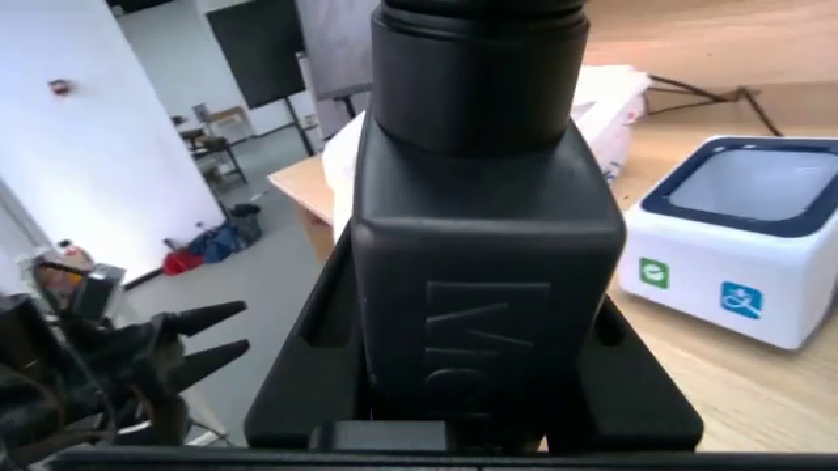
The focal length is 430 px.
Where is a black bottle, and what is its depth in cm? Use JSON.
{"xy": [490, 229], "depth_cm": 5.6}
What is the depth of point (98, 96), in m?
3.015
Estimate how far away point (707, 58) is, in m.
0.549
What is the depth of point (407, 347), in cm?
6.8
